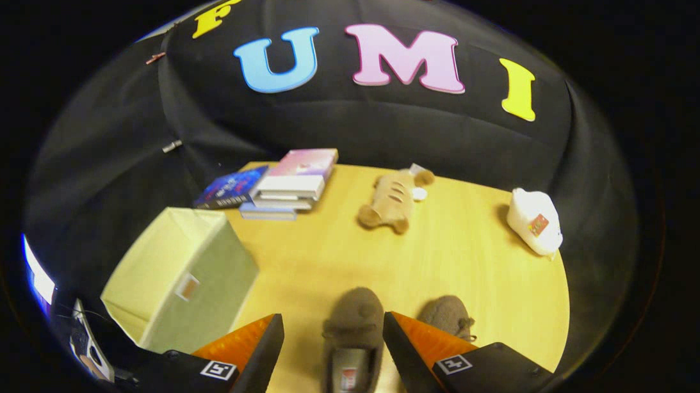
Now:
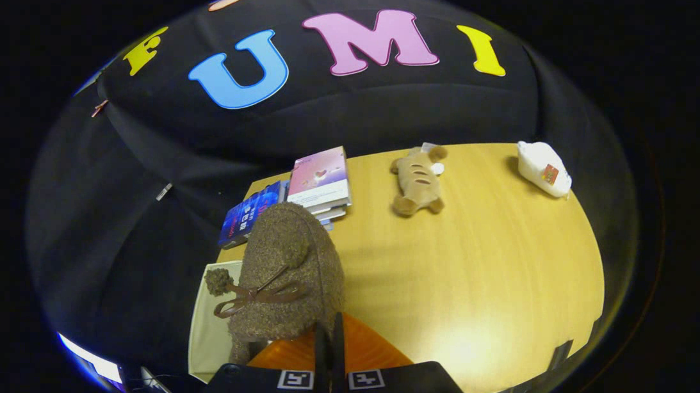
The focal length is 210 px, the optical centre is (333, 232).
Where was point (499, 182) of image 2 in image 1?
[480, 225]
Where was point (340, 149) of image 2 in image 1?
[333, 151]
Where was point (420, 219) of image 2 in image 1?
[380, 235]
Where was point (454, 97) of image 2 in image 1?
[467, 131]
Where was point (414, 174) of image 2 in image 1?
[390, 189]
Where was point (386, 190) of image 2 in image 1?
[360, 200]
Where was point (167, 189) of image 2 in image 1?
[176, 144]
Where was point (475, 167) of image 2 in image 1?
[461, 201]
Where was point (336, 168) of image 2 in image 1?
[320, 165]
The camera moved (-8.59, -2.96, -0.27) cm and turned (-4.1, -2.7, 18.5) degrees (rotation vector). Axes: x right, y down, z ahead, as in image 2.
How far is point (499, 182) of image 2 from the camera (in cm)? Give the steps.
Same point in image 1: (480, 225)
Lens distortion: too large to triangulate
Depth by eye ≈ 42.1 cm
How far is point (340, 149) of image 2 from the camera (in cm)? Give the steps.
Same point in image 1: (333, 151)
Lens distortion: too large to triangulate
Depth by eye ≈ 59.2 cm
